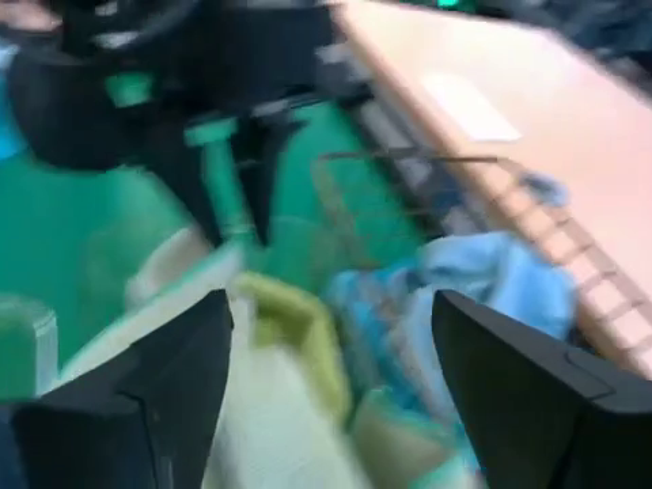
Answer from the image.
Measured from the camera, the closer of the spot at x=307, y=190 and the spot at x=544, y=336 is the spot at x=544, y=336.
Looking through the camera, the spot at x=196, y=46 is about 203 mm away.
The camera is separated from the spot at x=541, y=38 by 1277 mm.
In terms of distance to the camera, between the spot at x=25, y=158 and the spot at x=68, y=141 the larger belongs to the spot at x=25, y=158.
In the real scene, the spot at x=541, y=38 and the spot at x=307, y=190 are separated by 1103 mm, point to point.
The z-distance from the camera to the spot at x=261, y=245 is 290 mm.
